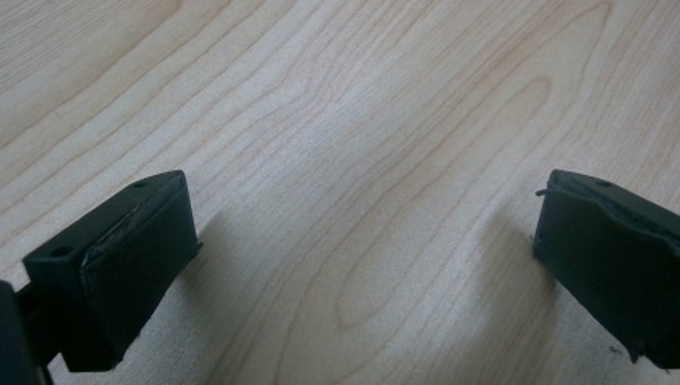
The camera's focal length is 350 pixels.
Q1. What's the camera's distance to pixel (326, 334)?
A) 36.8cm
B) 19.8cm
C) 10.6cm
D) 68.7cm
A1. C) 10.6cm

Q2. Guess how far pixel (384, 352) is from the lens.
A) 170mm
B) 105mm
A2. B) 105mm

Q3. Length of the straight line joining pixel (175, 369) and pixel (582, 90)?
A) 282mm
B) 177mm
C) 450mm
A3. B) 177mm

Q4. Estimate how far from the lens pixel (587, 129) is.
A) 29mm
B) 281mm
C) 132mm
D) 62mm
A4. C) 132mm

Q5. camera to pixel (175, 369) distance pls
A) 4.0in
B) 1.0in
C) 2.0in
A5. A) 4.0in

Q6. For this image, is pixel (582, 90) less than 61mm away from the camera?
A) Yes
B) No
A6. B) No

